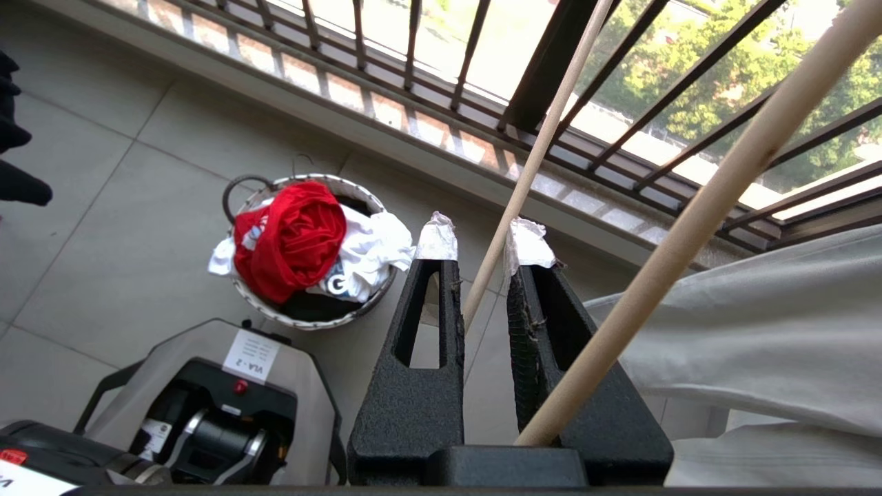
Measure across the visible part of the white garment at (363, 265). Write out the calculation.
Actual size ≈ 20.6 cm
Edges: (349, 300), (385, 212)
Apparent size = √((385 − 349)² + (300 − 212)²) = 95 px
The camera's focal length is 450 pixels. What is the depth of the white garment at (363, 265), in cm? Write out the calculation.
Depth = focal length × actual size ÷ apparent size = 450 × 20.6 ÷ 95 = 97.6 cm
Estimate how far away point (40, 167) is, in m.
1.285
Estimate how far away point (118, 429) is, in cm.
95.6
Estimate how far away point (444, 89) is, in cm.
113.3
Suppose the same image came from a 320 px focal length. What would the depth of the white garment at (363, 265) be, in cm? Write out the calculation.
Depth = focal length × actual size ÷ apparent size = 320 × 20.6 ÷ 95 = 69.4 cm
